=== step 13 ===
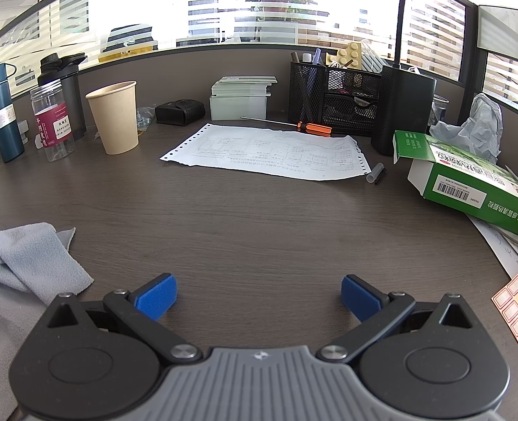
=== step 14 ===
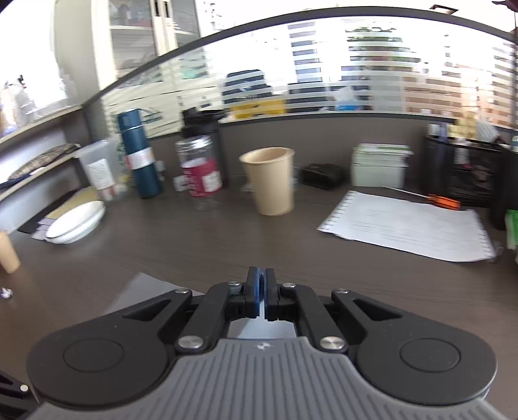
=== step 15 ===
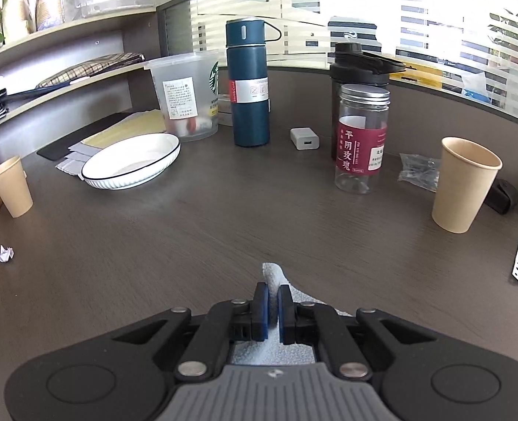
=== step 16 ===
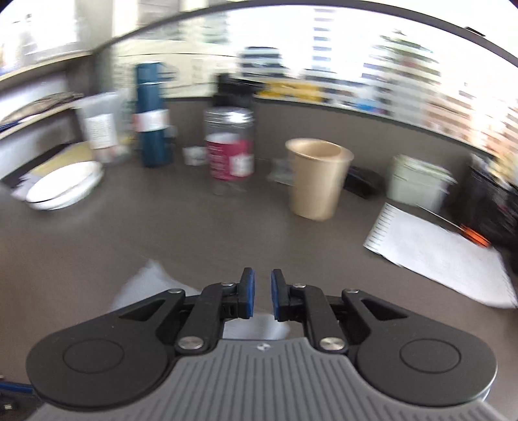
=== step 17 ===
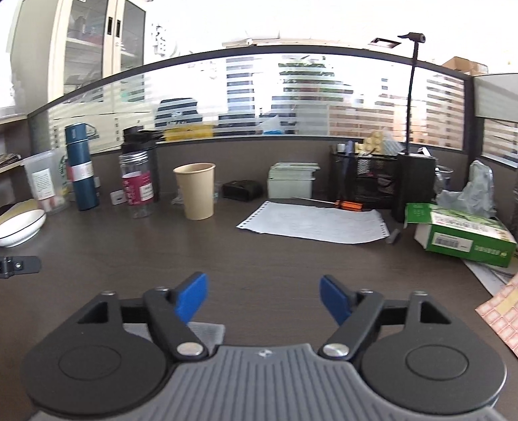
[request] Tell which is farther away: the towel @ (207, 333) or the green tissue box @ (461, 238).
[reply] The green tissue box.
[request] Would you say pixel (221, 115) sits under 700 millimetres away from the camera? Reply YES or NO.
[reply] YES.
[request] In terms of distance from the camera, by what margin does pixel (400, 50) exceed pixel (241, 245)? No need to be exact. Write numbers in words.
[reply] Three thousand twenty-five millimetres.
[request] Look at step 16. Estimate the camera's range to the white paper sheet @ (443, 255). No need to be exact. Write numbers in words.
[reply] Two hundred sixty-two millimetres.
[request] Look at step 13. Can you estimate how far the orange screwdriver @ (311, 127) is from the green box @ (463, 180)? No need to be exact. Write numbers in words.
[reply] Two hundred twenty-nine millimetres.
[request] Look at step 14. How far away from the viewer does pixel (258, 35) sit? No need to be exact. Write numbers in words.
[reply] Three hundred ninety-six millimetres.
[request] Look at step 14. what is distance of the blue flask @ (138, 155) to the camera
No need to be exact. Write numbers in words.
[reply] Five hundred ten millimetres.
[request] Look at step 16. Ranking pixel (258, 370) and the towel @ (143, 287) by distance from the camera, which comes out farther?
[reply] The towel @ (143, 287).
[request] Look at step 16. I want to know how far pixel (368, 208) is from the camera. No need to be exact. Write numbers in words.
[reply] Three hundred fifty-nine millimetres.
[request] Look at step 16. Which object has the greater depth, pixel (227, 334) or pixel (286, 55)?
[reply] Pixel (286, 55).
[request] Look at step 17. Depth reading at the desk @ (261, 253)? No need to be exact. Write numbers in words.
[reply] Three hundred thirty-six millimetres.
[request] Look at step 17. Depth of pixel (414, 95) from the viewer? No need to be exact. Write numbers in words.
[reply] Four hundred seventy millimetres.
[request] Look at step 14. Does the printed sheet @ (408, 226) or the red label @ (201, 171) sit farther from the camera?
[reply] The red label.
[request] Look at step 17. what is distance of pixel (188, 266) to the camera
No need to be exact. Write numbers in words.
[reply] Three hundred ten millimetres.
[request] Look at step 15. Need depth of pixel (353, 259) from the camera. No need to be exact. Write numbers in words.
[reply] Two hundred forty-five millimetres.
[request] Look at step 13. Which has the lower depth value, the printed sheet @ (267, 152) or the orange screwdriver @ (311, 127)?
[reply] The printed sheet.
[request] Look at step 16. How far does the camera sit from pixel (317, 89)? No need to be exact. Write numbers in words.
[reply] Four hundred one millimetres.
